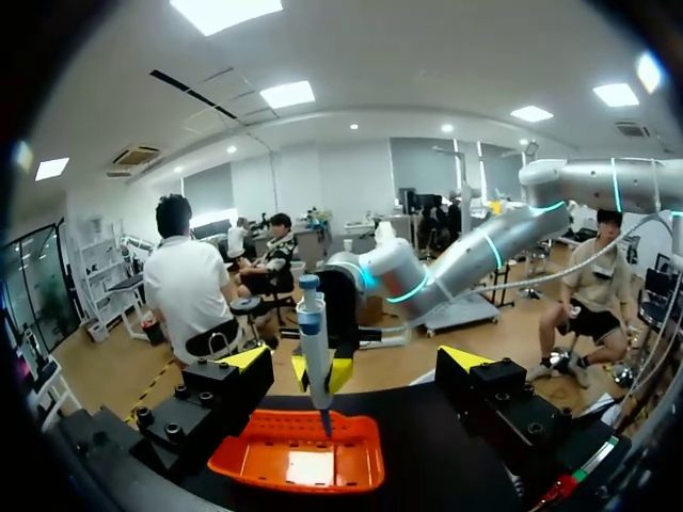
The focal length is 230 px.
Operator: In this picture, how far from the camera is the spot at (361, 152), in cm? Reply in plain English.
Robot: In camera coordinates, the spot at (361, 152) has a depth of 453.3cm.
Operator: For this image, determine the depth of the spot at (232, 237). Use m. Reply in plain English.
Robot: The distance from the camera to the spot at (232, 237) is 3.999m.
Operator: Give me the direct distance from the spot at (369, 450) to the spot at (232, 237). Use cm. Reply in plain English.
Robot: Taking depth into account, the spot at (369, 450) and the spot at (232, 237) are 448.6cm apart.
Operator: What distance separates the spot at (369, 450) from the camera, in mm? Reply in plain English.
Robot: The z-distance from the camera to the spot at (369, 450) is 319mm.
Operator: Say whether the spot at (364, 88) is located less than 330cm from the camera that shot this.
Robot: yes
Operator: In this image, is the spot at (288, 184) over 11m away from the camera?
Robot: no
